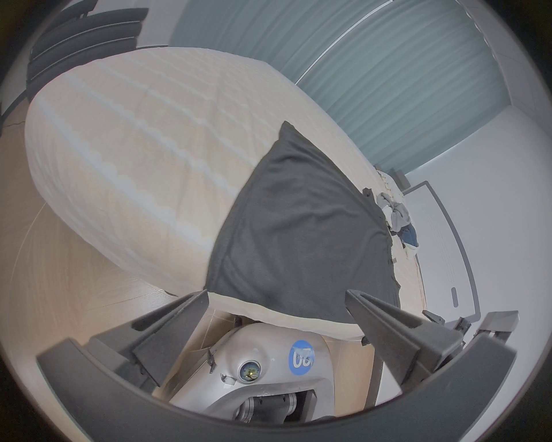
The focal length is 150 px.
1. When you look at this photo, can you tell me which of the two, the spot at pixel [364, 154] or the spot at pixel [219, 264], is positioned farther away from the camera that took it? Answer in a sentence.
The spot at pixel [364, 154] is further.
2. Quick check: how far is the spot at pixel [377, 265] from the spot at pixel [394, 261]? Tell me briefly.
~0.198 meters
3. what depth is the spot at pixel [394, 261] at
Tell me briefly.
0.480 meters.
